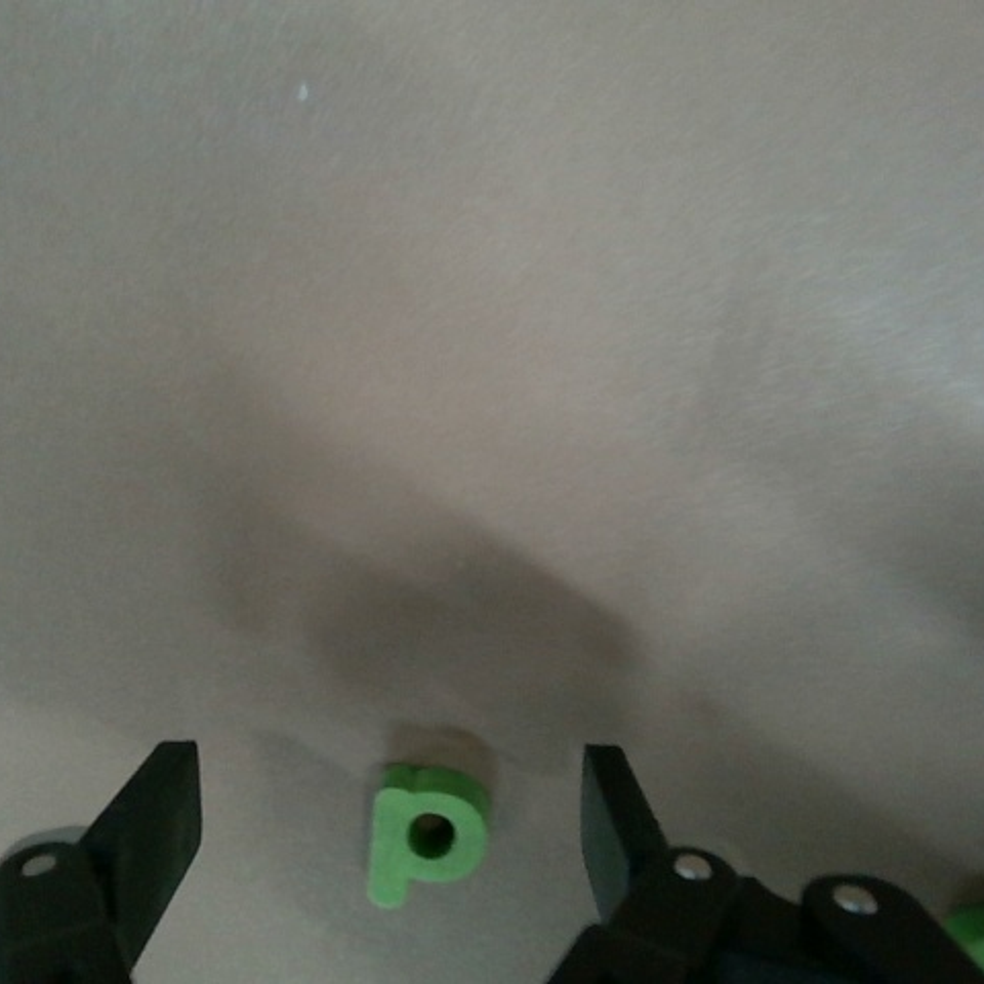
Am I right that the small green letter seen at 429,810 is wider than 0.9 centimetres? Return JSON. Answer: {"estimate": true}
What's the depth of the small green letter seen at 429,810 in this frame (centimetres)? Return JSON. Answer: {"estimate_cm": 16.0}
